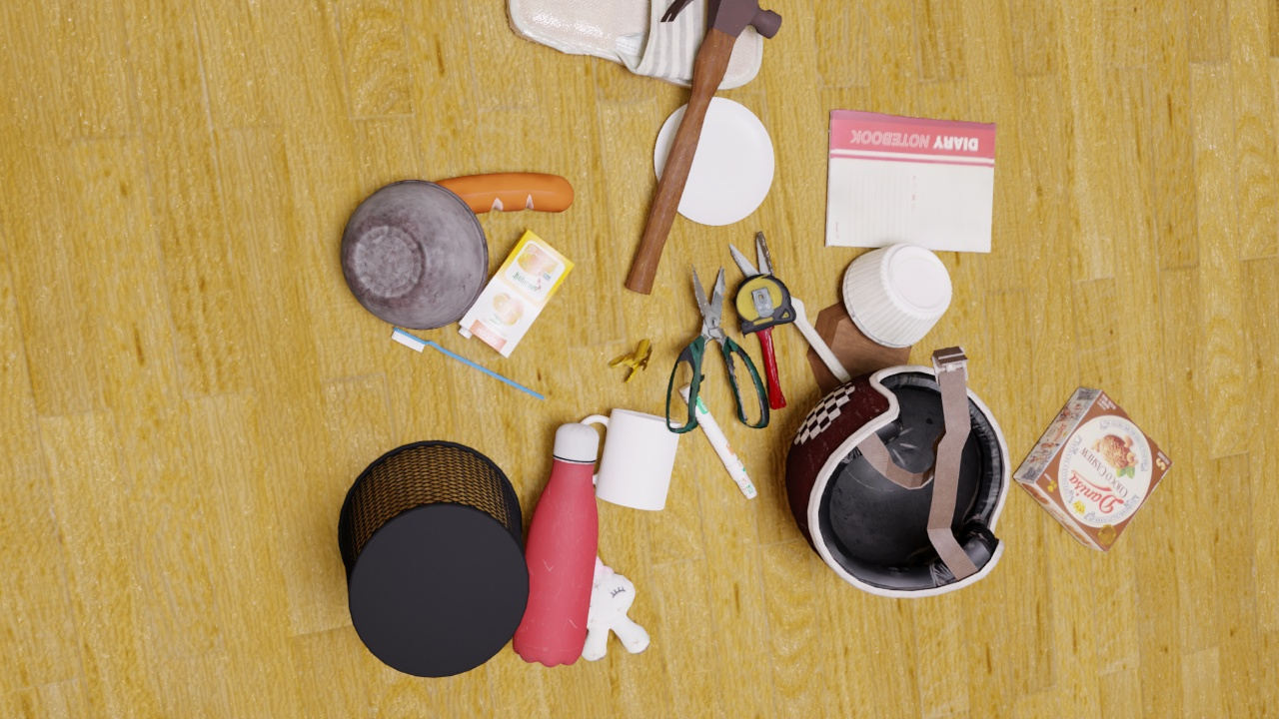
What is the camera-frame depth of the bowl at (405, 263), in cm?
85.7
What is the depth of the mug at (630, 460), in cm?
95.5
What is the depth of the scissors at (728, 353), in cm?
98.3
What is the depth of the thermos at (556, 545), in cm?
91.9
